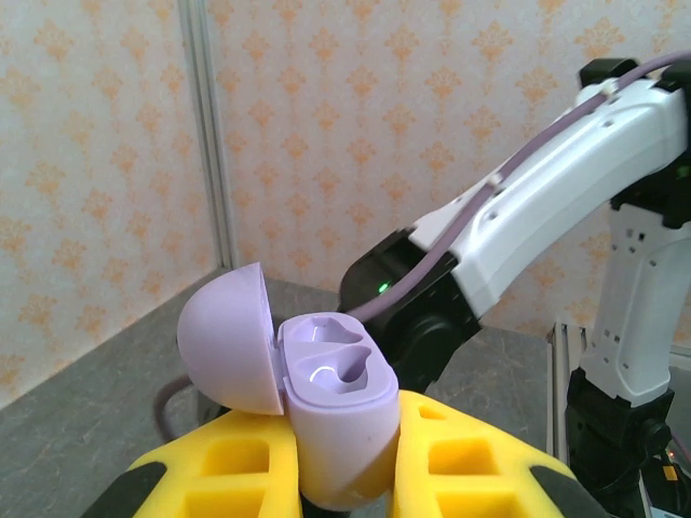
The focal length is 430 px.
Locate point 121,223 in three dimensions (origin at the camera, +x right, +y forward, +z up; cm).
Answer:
(-39.3, 75.8, 6.5)

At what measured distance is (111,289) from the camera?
0.77m

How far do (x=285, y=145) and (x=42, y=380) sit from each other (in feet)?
1.91

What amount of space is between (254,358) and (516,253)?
0.758 ft

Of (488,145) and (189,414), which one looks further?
(488,145)

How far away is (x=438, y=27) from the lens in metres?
0.66

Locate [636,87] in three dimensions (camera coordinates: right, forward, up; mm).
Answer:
(190, 270, 110)

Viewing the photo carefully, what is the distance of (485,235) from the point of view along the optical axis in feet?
0.82

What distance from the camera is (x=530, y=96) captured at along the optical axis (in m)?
0.65

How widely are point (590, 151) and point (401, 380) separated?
6.97 inches

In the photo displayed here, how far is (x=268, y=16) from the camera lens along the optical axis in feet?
2.49

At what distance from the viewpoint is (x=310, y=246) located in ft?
3.04

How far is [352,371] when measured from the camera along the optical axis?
0.266 ft

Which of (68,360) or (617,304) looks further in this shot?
(68,360)

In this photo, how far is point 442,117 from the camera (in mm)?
712

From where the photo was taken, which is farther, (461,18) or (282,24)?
(282,24)

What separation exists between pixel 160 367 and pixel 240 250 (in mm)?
397

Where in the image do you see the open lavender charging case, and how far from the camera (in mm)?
(337, 416), 66 mm
